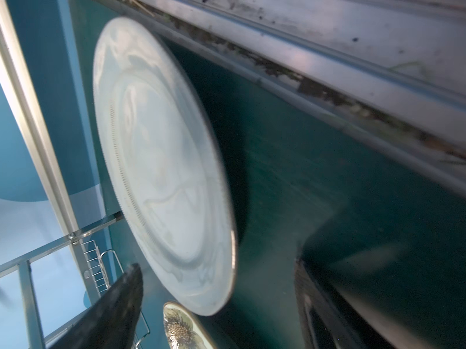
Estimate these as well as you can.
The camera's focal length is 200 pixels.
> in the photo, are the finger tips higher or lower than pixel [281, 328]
Higher
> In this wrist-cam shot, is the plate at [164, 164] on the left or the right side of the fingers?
Left
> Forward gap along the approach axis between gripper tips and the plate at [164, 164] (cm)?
Approx. 7.6 cm
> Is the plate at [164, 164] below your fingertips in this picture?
No
